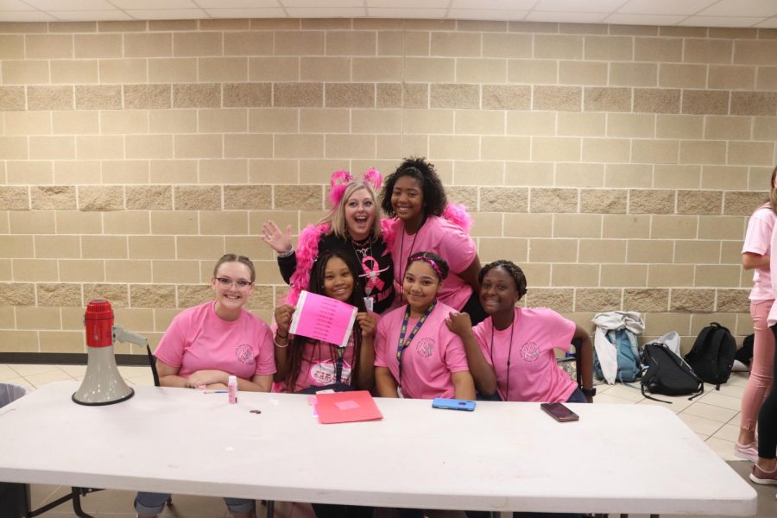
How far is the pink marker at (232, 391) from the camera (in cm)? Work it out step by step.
Edges: (233, 375), (232, 404)
True span across the line of sight ≈ 9.6 cm
Apparent span = √((233 - 232)² + (404 - 375)²) = 29 px
Focal length ≈ 540 px
Depth = focal length · true span / apparent span = 540 · 9.6 / 29 = 178.8 cm
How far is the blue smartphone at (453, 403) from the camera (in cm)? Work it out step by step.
Edges: (431, 402), (475, 406)
True span across the line of sight ≈ 14.4 cm
Apparent span = √((475 - 431)² + (406 - 402)²) = 44 px
Depth = focal length · true span / apparent span = 540 · 14.4 / 44 = 176.7 cm
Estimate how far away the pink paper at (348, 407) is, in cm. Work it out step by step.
Edges: (314, 409), (377, 405)
True span across the line of sight ≈ 19.9 cm
Apparent span = √((377 - 314)² + (409 - 405)²) = 63 px
Depth = focal length · true span / apparent span = 540 · 19.9 / 63 = 170.6 cm
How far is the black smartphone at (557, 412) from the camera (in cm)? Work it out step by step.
Edges: (540, 405), (578, 420)
True span across the line of sight ≈ 12.7 cm
Apparent span = √((578 - 540)² + (420 - 405)²) = 41 px
Depth = focal length · true span / apparent span = 540 · 12.7 / 41 = 167.3 cm
